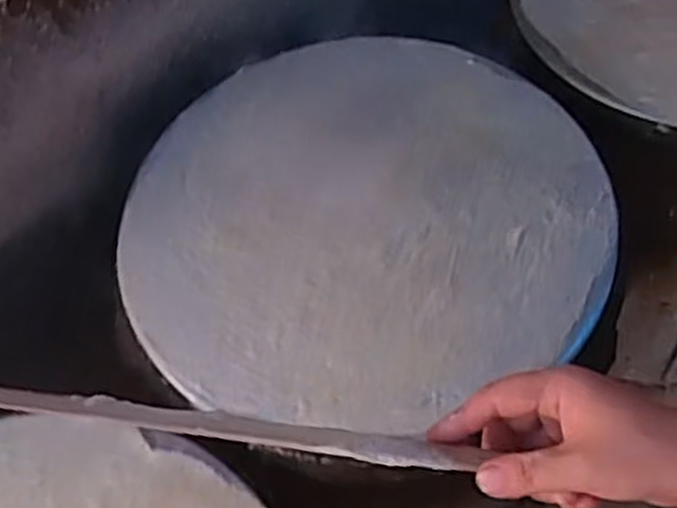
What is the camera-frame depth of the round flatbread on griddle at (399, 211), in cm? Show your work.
Edges: (117, 233), (618, 233)
Real size across the line of sight ≈ 38.7 cm
Size in pixels = 618 - 117 = 501 px
Focal length ≈ 790 px
Depth = focal length × real size / size in pixels = 790 × 38.7 / 501 = 61.0 cm
